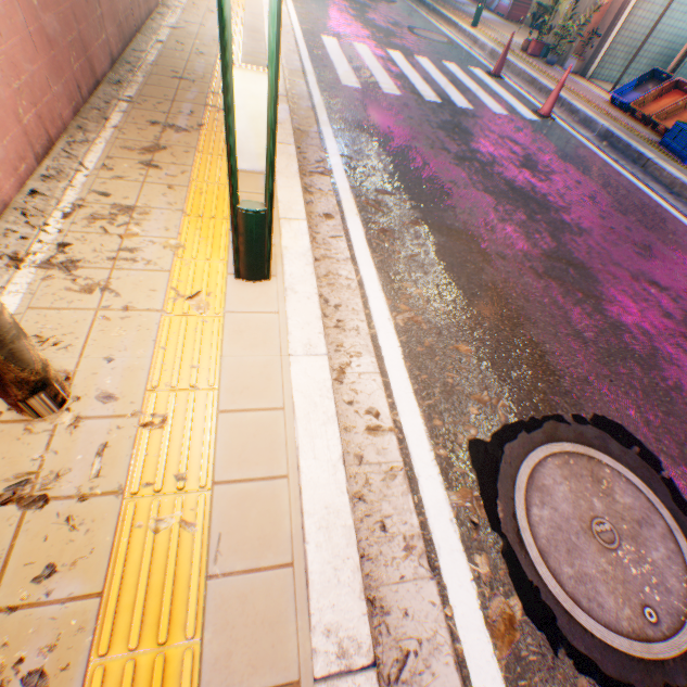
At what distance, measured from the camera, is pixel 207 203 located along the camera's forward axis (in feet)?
9.04

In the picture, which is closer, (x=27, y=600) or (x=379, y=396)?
(x=27, y=600)

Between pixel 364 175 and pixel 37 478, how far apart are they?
3922 millimetres

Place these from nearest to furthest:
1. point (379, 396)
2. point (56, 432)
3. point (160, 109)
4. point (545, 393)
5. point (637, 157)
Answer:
1. point (56, 432)
2. point (379, 396)
3. point (545, 393)
4. point (160, 109)
5. point (637, 157)

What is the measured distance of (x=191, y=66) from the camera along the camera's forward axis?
14.9ft

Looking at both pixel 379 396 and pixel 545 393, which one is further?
pixel 545 393

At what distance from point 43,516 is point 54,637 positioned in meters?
0.41

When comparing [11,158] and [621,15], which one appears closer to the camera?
[11,158]

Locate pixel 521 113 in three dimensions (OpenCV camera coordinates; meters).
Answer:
(3.60, -4.65, 7.05)

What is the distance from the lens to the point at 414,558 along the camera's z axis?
1.66 meters

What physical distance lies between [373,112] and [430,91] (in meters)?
2.21

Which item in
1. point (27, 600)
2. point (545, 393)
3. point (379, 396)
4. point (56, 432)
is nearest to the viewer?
point (27, 600)

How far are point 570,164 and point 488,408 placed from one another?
5489 millimetres

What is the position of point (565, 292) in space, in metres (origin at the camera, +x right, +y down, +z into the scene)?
(2.14, -0.49, 3.34)

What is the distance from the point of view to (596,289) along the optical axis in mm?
3485

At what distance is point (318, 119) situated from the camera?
189 inches

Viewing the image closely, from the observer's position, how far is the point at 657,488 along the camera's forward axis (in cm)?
218

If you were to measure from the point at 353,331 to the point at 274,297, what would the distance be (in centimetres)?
60

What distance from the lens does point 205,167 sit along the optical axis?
3077 mm

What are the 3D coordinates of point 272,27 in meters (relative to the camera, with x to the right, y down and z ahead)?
(-0.27, -1.22, 1.35)

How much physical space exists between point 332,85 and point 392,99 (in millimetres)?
1044

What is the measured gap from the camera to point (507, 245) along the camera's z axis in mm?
3675

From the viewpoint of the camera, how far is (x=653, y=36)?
9.28 m
